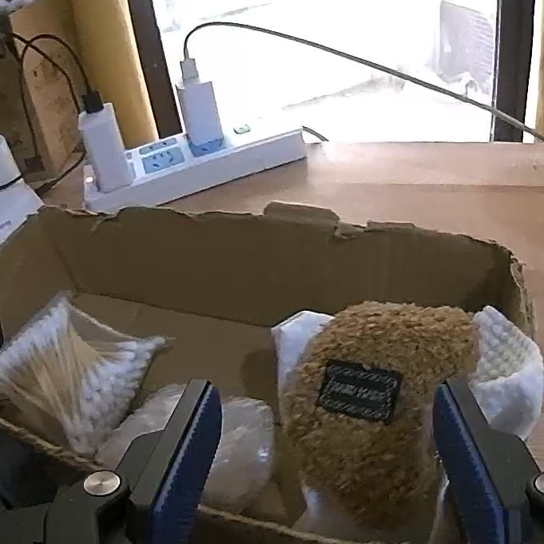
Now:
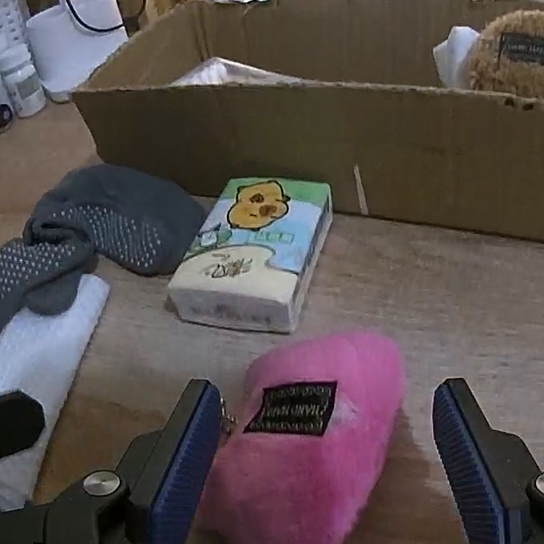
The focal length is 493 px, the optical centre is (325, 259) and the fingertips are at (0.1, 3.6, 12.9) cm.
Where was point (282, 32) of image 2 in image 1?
[134, 251]
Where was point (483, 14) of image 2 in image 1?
[349, 252]
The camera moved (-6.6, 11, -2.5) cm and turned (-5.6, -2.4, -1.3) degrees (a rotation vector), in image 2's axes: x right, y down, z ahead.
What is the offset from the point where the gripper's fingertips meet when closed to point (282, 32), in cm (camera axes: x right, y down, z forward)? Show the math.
Same point in image 1: (134, 251)
Lens distortion: too large to triangulate
Depth by eye ≈ 28.4 cm
Right of the camera ≈ -2.7 cm
Down from the camera ≈ -14.2 cm
Offset = (right, down, depth) - fingertips = (-2.7, -14.2, 28.4) - (0.1, 3.6, 12.9) = (-2.8, -17.8, 15.5) cm
Would closing now pinch that exact spot? no
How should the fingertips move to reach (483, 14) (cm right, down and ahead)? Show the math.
Same point in image 1: (349, 252)
Lens distortion: too large to triangulate
Depth by eye ≈ 23.9 cm
Right of the camera ≈ 8.8 cm
Down from the camera ≈ -13.6 cm
Offset = (right, down, depth) - fingertips = (8.8, -13.6, 23.9) - (0.1, 3.6, 12.9) = (8.7, -17.2, 11.0) cm
Would closing now pinch that exact spot? no
